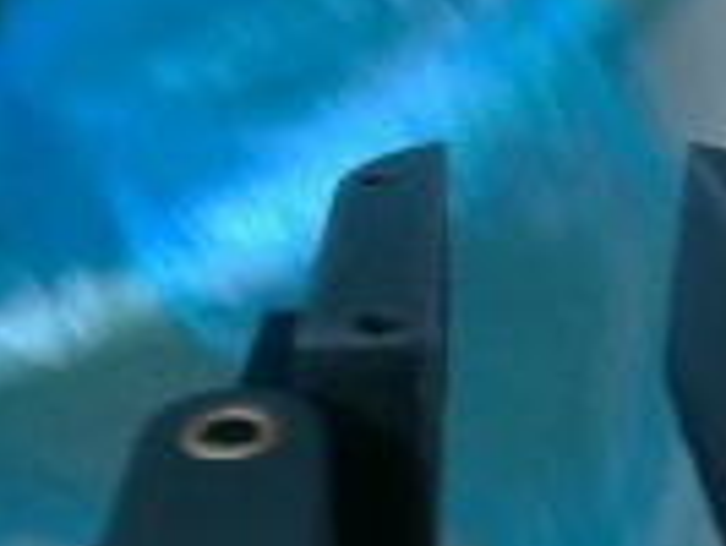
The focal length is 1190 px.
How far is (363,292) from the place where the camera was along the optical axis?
7.7 centimetres

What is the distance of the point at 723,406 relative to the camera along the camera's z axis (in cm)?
8.8

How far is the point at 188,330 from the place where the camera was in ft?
0.402

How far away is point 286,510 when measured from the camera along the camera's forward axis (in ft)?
0.204

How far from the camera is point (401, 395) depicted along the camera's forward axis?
72mm
